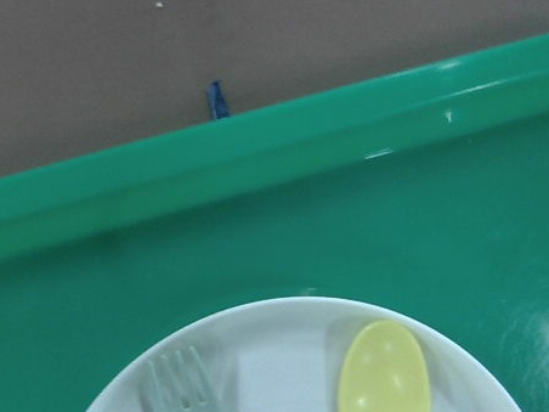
The spot at pixel 275,216: less than 390 mm from camera?
=> yes
The spot at pixel 72,328: less than 300 mm from camera?
=> yes
The spot at pixel 80,18: less than 500 mm from camera?
=> yes
The spot at pixel 250,0: less than 100 mm from camera?
=> no
The spot at pixel 440,161: less than 100 mm from camera?
=> no
